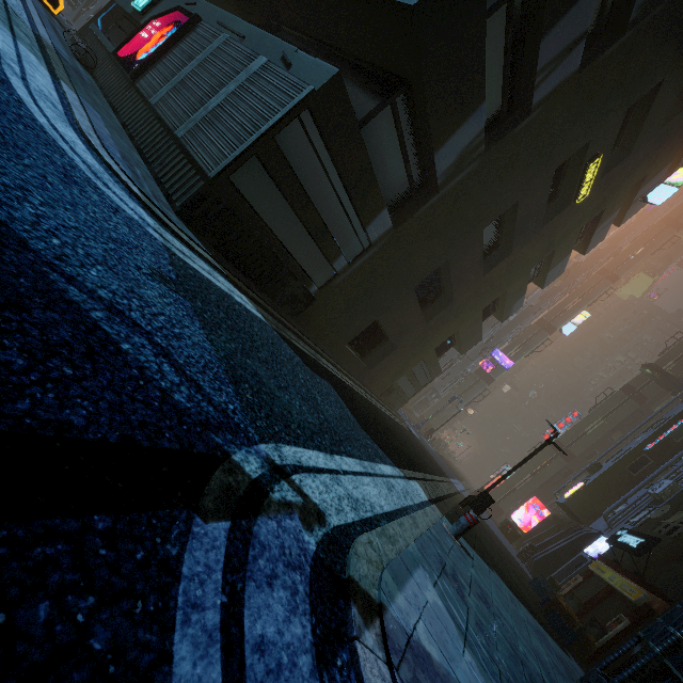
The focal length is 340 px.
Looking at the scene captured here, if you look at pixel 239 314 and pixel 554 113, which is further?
pixel 554 113

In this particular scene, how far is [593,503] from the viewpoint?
19.4m

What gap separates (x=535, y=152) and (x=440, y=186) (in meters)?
3.72

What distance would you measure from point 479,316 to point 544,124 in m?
9.10

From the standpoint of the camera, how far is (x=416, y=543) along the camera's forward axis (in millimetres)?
3820

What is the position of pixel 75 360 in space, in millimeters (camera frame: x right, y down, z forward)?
(-1178, 83, 1511)

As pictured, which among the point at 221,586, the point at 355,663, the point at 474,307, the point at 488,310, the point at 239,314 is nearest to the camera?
the point at 221,586

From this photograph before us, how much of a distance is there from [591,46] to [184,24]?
1021cm

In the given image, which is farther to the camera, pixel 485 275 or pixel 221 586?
pixel 485 275

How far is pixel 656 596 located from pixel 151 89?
1815cm

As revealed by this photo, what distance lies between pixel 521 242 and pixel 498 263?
1.13 meters

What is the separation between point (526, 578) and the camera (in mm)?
13250

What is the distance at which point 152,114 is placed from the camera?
7164mm

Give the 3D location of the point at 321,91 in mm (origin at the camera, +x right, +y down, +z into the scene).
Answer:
(-319, -4045, 5520)

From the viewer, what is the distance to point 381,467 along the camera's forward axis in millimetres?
5367

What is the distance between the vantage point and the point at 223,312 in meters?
4.06

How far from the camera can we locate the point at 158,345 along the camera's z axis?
2217mm

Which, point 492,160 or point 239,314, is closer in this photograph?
point 239,314

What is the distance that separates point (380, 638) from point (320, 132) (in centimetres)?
679

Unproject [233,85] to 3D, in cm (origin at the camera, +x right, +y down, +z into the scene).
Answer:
(-202, -477, 638)

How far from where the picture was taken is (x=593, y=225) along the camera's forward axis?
17594 millimetres

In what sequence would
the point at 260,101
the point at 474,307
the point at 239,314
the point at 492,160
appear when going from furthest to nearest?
the point at 474,307 → the point at 492,160 → the point at 260,101 → the point at 239,314

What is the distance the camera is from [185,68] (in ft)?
24.3
